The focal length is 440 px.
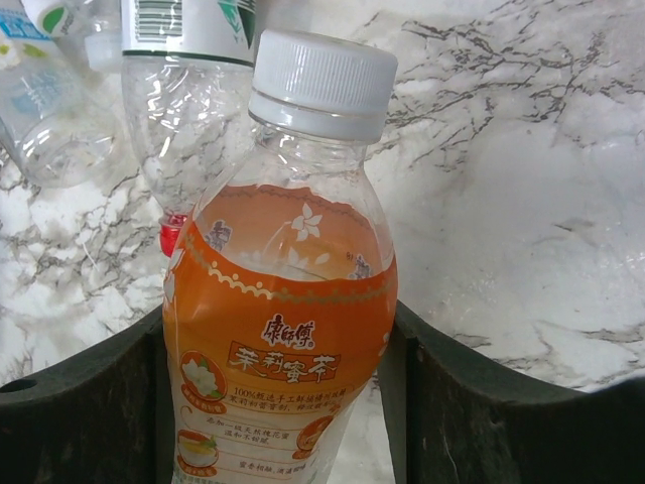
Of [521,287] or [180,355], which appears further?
[521,287]

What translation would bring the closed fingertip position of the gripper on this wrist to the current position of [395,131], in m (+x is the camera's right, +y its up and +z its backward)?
(0.049, 0.072, -0.064)

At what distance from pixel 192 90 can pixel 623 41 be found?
20.0cm

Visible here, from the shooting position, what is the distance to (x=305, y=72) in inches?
3.59

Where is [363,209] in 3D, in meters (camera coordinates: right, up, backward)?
(0.010, 0.008, -0.104)

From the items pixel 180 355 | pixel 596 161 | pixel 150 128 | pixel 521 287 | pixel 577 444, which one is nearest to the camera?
pixel 577 444

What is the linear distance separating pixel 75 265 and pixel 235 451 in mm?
298

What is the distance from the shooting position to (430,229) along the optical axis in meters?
0.217

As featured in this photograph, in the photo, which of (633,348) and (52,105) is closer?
(633,348)

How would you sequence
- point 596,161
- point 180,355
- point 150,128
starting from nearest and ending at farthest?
point 180,355, point 596,161, point 150,128

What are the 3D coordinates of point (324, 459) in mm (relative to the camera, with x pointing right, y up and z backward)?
(0, -60, -120)

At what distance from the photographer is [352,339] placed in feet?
0.313

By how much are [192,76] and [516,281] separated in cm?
19.2

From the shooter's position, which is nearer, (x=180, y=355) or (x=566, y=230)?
(x=180, y=355)

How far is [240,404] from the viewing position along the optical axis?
3.81 inches

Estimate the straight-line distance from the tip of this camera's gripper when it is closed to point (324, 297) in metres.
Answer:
0.060

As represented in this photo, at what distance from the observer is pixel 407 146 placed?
0.212 m

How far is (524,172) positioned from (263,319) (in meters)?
0.152

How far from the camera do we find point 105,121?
0.286 metres

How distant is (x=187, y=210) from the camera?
27.8 cm

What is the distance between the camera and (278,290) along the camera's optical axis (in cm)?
8.9

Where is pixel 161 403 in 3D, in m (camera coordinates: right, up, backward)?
(-0.038, -0.038, -0.100)

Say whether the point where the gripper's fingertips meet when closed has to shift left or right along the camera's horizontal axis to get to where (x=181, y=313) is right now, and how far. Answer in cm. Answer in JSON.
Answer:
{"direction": "left", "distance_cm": 1.7}

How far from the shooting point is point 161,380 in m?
0.102

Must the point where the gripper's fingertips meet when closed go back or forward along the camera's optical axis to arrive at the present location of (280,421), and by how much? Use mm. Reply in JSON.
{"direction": "back", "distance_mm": 48}

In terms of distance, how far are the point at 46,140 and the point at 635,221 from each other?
0.293 metres
